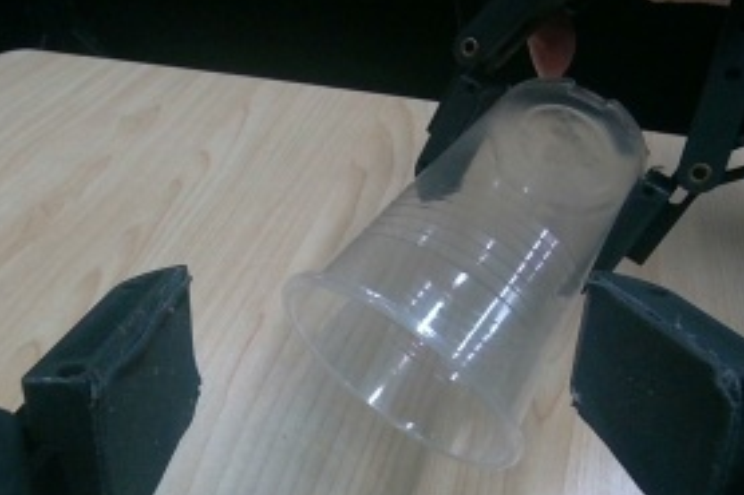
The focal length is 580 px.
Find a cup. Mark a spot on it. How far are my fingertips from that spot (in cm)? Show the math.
Where the fingertips would meet: pixel (384, 323), depth ≈ 11.2 cm
Cup: pixel (429, 314), depth ≈ 12.2 cm
Ahead = object depth - fingertip depth = 12.2 - 11.2 = 1.0 cm
Right of the fingertips ≈ 1.0 cm
Down from the fingertips ≈ -0.1 cm
Distance = √(ahead² + right² + down²) = √(1.0² + 1.0² + (-0.1)²) = 1.4 cm
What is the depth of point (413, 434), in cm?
16.9
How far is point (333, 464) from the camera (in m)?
0.22
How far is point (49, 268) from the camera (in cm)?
30.1
